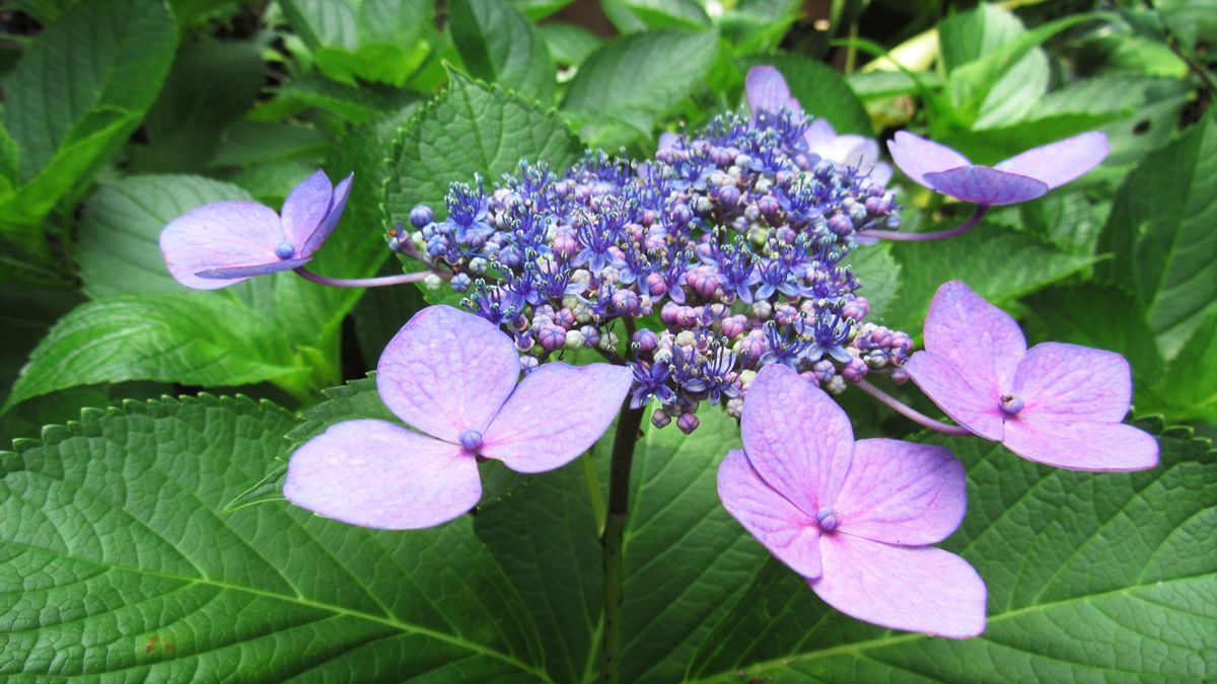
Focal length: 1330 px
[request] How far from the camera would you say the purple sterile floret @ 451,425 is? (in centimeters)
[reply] About 14.8 cm
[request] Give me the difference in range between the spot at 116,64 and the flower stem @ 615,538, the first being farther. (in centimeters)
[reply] About 8.7 cm
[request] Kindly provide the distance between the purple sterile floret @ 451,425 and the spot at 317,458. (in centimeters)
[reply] About 1.5 cm
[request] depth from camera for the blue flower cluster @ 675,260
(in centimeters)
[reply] About 16.6 cm
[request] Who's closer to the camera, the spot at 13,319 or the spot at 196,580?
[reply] The spot at 196,580
